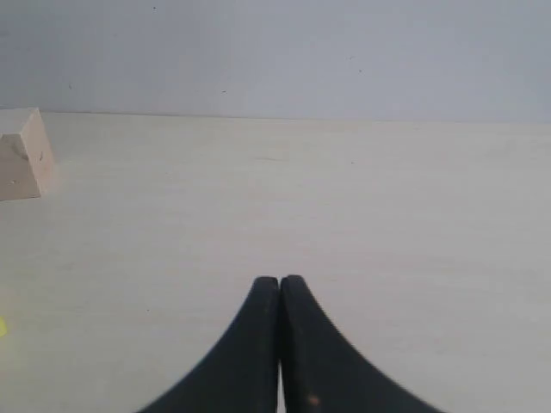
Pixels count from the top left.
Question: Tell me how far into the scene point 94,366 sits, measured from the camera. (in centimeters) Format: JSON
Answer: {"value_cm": 31.1}

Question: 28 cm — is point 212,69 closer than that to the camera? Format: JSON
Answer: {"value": false}

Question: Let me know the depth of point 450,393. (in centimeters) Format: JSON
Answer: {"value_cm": 29.7}

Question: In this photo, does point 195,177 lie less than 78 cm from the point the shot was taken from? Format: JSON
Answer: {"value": true}

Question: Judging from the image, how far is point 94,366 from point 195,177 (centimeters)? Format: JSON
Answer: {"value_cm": 26.7}

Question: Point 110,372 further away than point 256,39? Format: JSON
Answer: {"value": false}

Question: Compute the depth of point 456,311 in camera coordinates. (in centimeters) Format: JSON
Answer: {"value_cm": 36.0}

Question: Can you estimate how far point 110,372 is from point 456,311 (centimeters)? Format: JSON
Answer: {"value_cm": 27.8}

